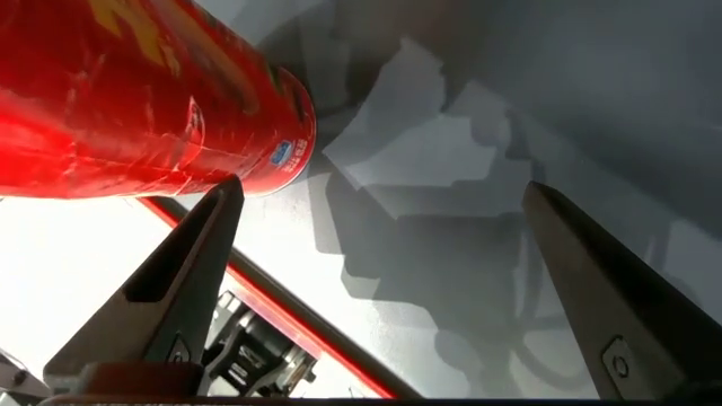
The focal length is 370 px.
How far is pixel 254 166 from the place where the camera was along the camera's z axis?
0.440ft

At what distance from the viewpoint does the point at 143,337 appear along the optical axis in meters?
0.068

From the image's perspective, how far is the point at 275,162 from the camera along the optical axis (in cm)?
14.9

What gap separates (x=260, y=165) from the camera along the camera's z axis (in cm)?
13.7

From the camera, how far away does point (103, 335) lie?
6.8cm
